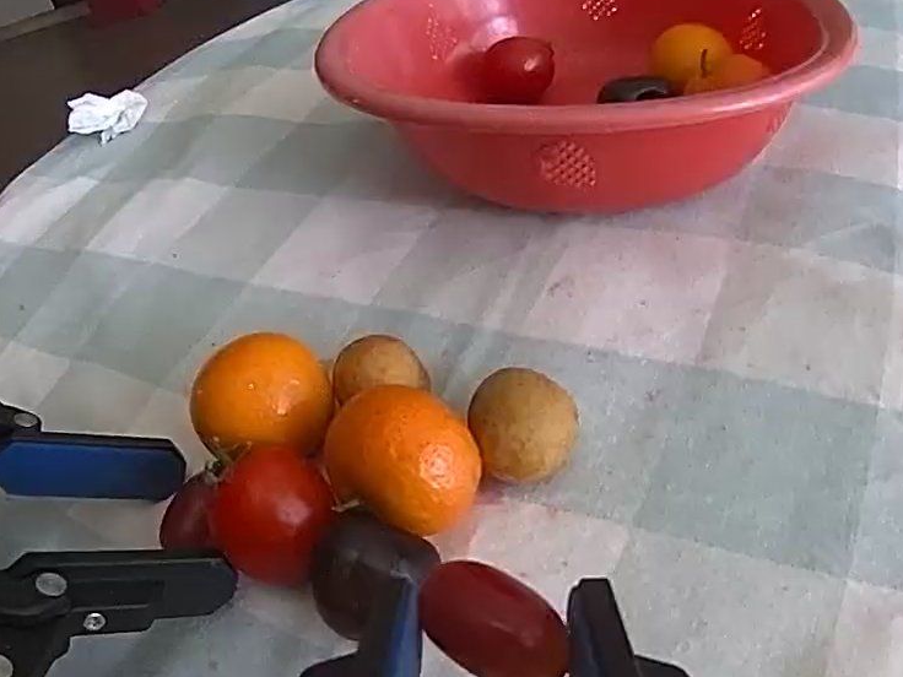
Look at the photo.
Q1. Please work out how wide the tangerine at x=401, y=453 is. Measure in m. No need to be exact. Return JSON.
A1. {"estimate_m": 0.04}

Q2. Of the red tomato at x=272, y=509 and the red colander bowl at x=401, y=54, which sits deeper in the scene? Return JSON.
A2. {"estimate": "red colander bowl"}

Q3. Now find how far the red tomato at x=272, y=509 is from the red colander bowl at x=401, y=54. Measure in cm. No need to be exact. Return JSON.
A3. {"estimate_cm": 21}

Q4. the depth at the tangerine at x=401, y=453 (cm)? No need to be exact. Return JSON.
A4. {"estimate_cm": 16}

